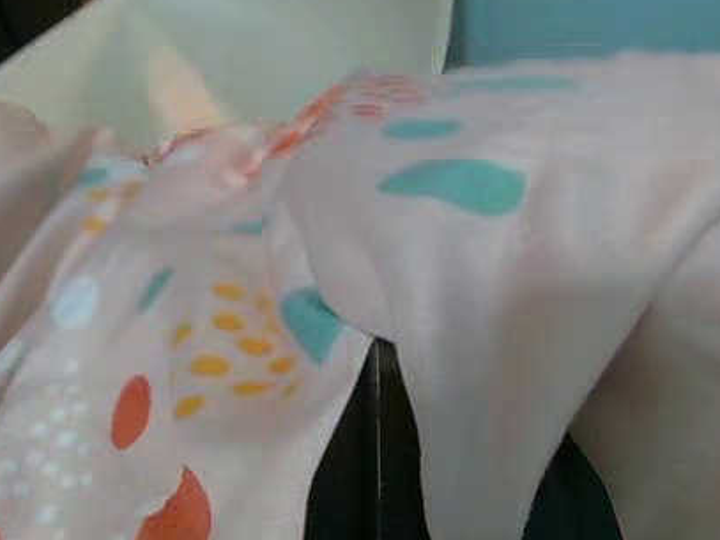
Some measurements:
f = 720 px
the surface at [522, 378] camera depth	7.3 centimetres
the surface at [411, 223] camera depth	9.3 centimetres
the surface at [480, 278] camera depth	7.9 centimetres
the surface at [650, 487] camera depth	9.1 centimetres
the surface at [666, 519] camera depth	8.9 centimetres
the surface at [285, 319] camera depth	12.6 centimetres
